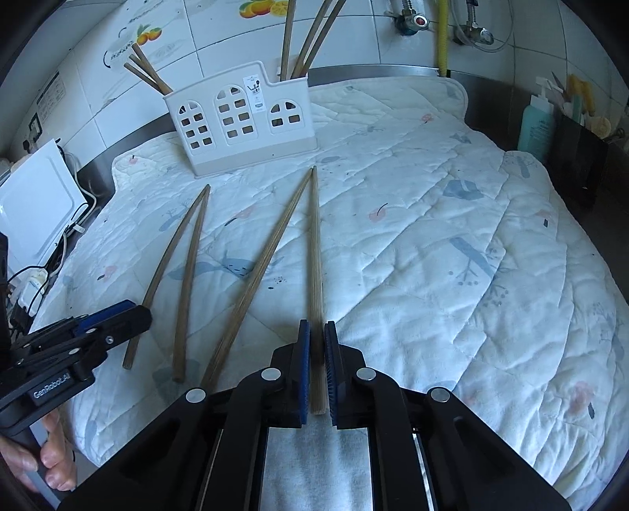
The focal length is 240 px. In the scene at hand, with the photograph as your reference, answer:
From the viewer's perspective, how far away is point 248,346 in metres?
0.131

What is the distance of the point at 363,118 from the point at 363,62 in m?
0.118

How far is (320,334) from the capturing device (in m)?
0.127

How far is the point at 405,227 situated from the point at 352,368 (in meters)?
0.128

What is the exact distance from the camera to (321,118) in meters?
0.373

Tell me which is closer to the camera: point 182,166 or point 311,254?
point 311,254

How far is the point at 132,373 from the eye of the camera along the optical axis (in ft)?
0.406

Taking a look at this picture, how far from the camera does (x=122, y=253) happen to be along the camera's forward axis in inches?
8.85

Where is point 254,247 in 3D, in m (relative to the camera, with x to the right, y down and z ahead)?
(-0.047, -0.016, 0.186)

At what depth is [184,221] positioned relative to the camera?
0.231m

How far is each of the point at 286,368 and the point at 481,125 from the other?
1.838 feet

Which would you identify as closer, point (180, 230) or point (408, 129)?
point (180, 230)

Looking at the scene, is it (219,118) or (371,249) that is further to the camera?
(219,118)

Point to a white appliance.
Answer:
(35, 204)

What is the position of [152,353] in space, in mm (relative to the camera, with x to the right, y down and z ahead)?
(-113, 61, 134)

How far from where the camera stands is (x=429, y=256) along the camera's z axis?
15.0 cm

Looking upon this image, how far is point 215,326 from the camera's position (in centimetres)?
14.4

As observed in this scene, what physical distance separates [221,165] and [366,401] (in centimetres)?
33.7
